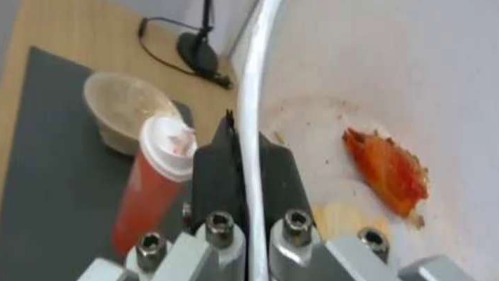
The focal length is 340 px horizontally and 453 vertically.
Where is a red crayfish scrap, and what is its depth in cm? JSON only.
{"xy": [387, 167], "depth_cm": 21.0}
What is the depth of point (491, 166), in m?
0.20
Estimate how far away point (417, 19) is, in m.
0.20
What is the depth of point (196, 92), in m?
0.98
